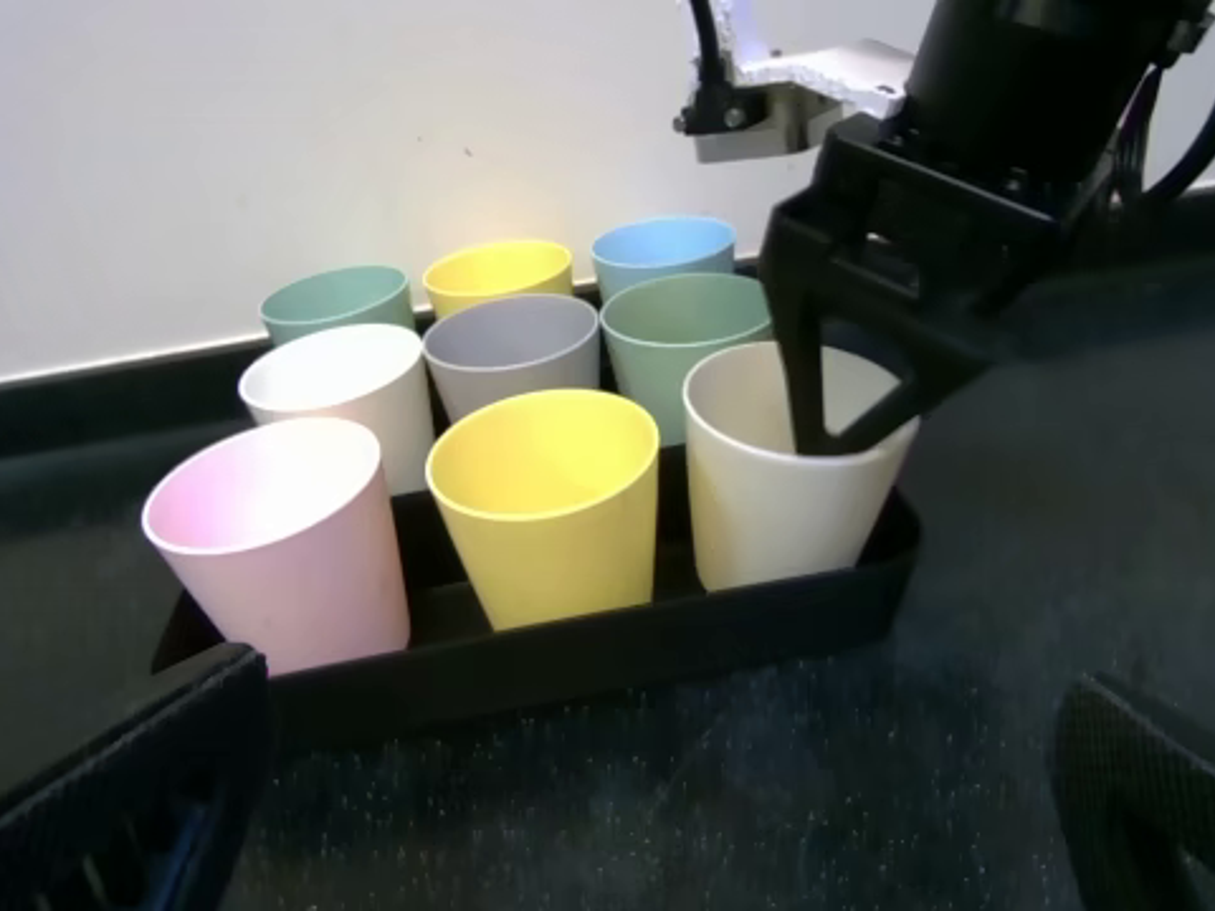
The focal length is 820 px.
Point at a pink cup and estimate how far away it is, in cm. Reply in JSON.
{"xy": [272, 565], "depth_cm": 25.1}
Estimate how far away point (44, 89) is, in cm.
43.8
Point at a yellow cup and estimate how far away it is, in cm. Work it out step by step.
Position in the image: (542, 466)
Edges: (531, 393), (572, 617)
Span in the image = sqrt((572 - 531)**2 + (617 - 393)**2) = 228 px
Actual span ~ 8.6 cm
Distance from the camera = focal length * actual span / span in the image = 820 * 8.6 / 228 = 30.9 cm
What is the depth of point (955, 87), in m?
0.204
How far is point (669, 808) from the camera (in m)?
0.253
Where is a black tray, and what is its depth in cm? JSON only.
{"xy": [469, 671], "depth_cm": 27.7}
